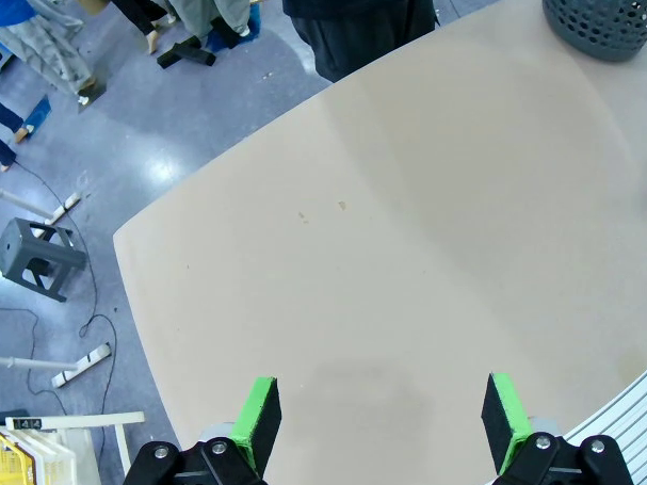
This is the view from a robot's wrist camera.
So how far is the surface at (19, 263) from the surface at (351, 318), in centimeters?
179.1 centimeters.
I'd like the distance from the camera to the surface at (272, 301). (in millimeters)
503 millimeters.
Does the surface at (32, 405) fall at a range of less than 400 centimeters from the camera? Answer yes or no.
Yes.
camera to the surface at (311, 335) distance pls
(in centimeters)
47.7 centimeters.
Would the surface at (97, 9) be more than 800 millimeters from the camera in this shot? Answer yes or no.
Yes.
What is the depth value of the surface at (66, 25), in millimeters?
2471 millimeters.
